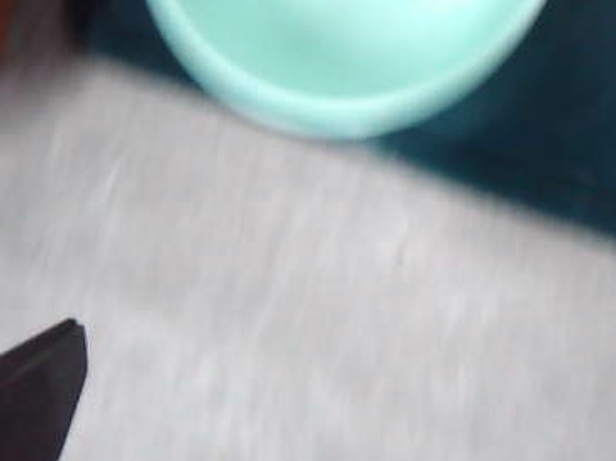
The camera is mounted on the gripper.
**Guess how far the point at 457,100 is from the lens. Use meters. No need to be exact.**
It's roughly 0.25 m from the lens.

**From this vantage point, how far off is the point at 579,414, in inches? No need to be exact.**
Estimated at 10 in.

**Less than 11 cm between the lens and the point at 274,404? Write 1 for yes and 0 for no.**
0

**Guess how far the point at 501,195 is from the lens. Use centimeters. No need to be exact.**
The camera is 24 cm from the point at 501,195.

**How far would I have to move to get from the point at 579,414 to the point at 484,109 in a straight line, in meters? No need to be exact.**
approx 0.10 m

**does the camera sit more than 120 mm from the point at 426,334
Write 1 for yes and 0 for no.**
1

